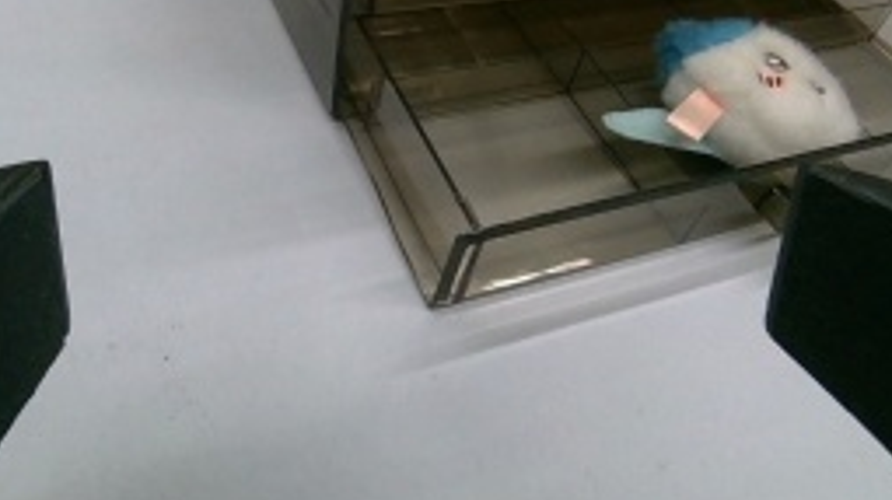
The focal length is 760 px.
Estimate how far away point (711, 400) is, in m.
0.183
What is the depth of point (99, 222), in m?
0.200
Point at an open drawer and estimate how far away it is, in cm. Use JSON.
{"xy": [501, 162], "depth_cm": 23.0}
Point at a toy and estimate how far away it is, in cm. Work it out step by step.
Pixel: (753, 89)
Endpoints: (658, 70), (855, 119)
Size in pixels = √((855 − 658)² + (119 − 70)²) = 203 px
Real size ≈ 5.6 cm
Depth = focal length × real size / size in pixels = 760 × 5.6 / 203 = 21.0 cm
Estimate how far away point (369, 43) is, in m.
0.214
